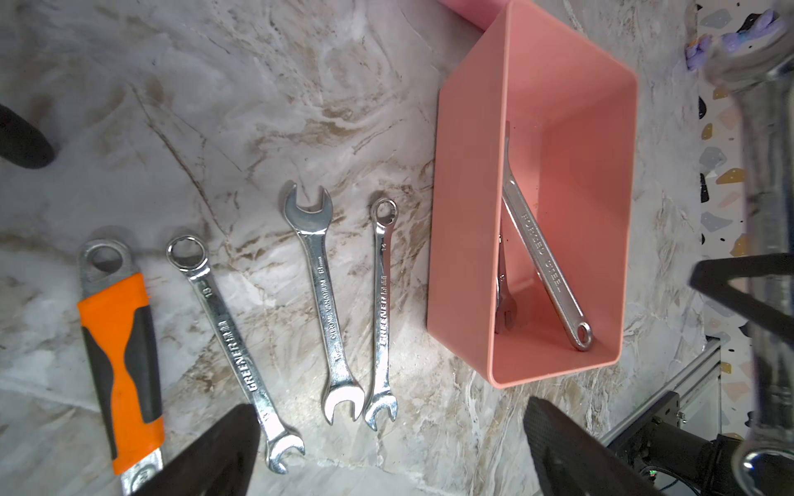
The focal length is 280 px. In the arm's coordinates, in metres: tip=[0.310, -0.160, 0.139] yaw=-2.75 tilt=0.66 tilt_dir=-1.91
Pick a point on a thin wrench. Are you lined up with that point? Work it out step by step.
Thin wrench: pixel (381, 398)
Where the gripper would land if lowered vertically: (315, 330)
Error right in the image ≈ 0.054 m
Error up in the image ≈ -0.058 m
Image right, in the arm's axes = (cos(yaw), sin(yaw)) = (cos(-2.75), sin(-2.75)) = (-0.924, -0.382)
Image up, in the arm's axes = (-sin(yaw), cos(yaw)) = (0.382, -0.924)
Move = error right × image right + error up × image up = 0.054 × (-0.924, -0.382) + (-0.058) × (0.382, -0.924) = (-0.072, 0.033) m
Goal = tip + move = (0.310, -0.160) + (-0.072, 0.033) = (0.238, -0.127) m
Distance to move = √((-0.072)² + 0.033²) = 0.079 m
Lined up (within 0.02 m)? 0.079 ≥ 0.02, so no
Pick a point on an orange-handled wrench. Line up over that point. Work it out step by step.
Orange-handled wrench: pixel (114, 305)
Where the gripper would land if lowered vertically: (315, 330)
Error right in the image ≈ -0.107 m
Error up in the image ≈ 0.028 m
Image right, in the arm's axes = (cos(yaw), sin(yaw)) = (cos(-2.75), sin(-2.75)) = (-0.924, -0.382)
Image up, in the arm's axes = (-sin(yaw), cos(yaw)) = (0.382, -0.924)
Move = error right × image right + error up × image up = -0.107 × (-0.924, -0.382) + 0.028 × (0.382, -0.924) = (0.110, 0.015) m
Goal = tip + move = (0.310, -0.160) + (0.110, 0.015) = (0.420, -0.145) m
Distance to move = √(0.110² + 0.015²) = 0.111 m
Already lined up (within 0.02 m)? 0.111 ≥ 0.02, so no
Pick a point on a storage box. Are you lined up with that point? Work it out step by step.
Storage box: pixel (536, 78)
Where the gripper would land if lowered vertically: (315, 330)
Error right in the image ≈ 0.169 m
Error up in the image ≈ 0.190 m
Image right, in the arm's axes = (cos(yaw), sin(yaw)) = (cos(-2.75), sin(-2.75)) = (-0.924, -0.382)
Image up, in the arm's axes = (-sin(yaw), cos(yaw)) = (0.382, -0.924)
Move = error right × image right + error up × image up = 0.169 × (-0.924, -0.382) + 0.190 × (0.382, -0.924) = (-0.084, -0.240) m
Goal = tip + move = (0.310, -0.160) + (-0.084, -0.240) = (0.226, -0.400) m
Distance to move = √((-0.084)² + (-0.240)²) = 0.254 m
Lined up (within 0.02 m)? 0.254 ≥ 0.02, so no
